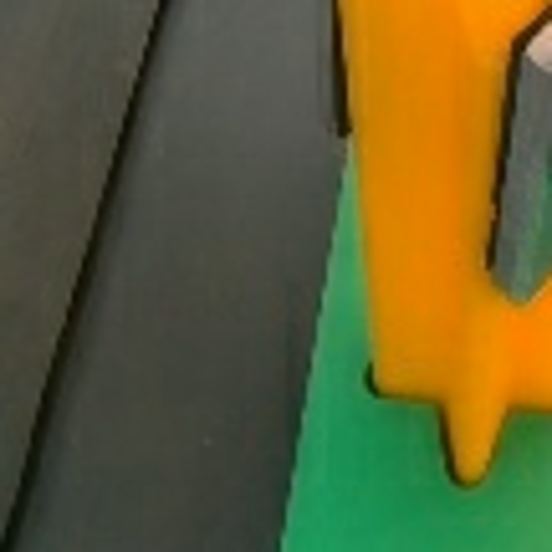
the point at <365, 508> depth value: 7.2 inches.
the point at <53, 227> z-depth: 12.2 inches.
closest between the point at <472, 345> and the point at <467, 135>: The point at <467, 135>.
